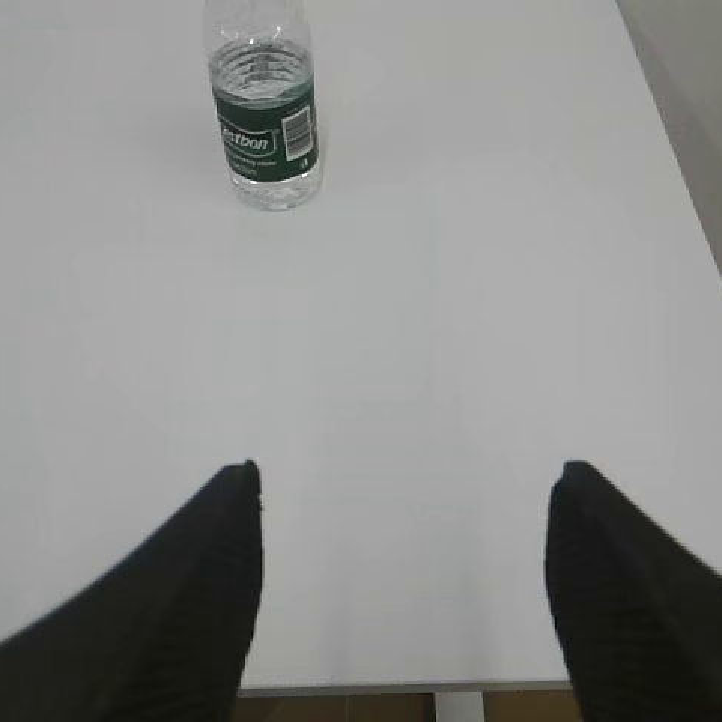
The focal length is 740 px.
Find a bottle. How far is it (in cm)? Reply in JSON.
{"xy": [256, 38], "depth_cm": 37.6}
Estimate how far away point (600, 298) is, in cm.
42.3
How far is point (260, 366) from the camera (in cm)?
38.6
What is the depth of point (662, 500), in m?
0.347
